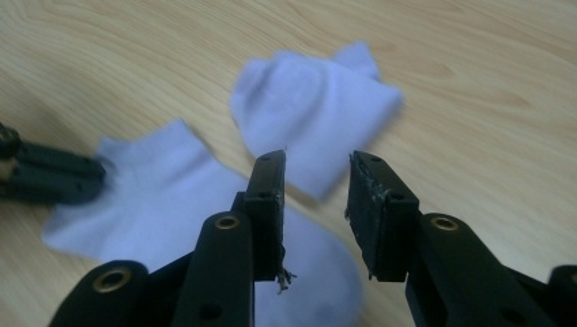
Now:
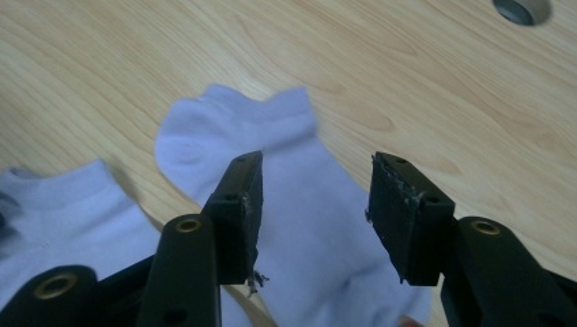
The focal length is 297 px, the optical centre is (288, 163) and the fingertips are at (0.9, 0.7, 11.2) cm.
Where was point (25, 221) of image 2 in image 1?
[120, 177]
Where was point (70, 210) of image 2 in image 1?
[158, 165]
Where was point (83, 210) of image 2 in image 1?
[169, 165]
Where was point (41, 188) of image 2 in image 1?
[132, 150]
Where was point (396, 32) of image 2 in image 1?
out of view
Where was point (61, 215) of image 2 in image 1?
[151, 170]
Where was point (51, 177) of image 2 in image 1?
[140, 139]
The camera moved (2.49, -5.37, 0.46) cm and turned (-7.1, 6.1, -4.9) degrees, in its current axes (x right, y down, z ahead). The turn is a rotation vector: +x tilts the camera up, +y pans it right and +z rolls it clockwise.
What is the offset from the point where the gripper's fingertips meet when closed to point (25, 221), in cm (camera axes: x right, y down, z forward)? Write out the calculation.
Match in image 1: (120, 177)
Lens distortion: small
With the camera's turn undone = (120, 177) rotated by (7.1, -6.1, 4.9) degrees = (75, 123)
Parallax in y = 123 - 221 = -98 px
Pixels from centre = 123 - 163 = -40 px
Depth = (focal length * move down - pixels from centre * move ahead) / parallax = (297 * (-5.37) - (-40) * 0.46) / (-98) = (-1594.89 - (-18.4)) / (-98) = -1576.49 / (-98) = 16.1 cm
Right of the camera ~ -14.4 cm
Down from the camera ~ 3.2 cm
Offset = (right, down, depth) - fingertips = (-14.4, 3.2, 16.1) - (0.9, 0.7, 11.2) = (-15.3, 2.5, 4.9) cm
Between the fingers? no
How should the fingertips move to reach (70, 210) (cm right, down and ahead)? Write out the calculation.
Match in image 1: (158, 165)
Lens distortion: small
With the camera's turn undone = (158, 165) rotated by (7.1, -6.1, 4.9) degrees = (119, 114)
Parallax in y = 114 - 210 = -96 px
Pixels from centre = 114 - 163 = -49 px
Depth = (focal length * move down - pixels from centre * move ahead) / parallax = (297 * (-5.37) - (-49) * 0.46) / (-96) = (-1594.89 - (-22.54)) / (-96) = -1572.35 / (-96) = 16.4 cm
Right of the camera ~ -12.2 cm
Down from the camera ~ 2.6 cm
Offset = (right, down, depth) - fingertips = (-12.2, 2.6, 16.4) - (0.9, 0.7, 11.2) = (-13.1, 1.9, 5.2) cm
Between the fingers? no
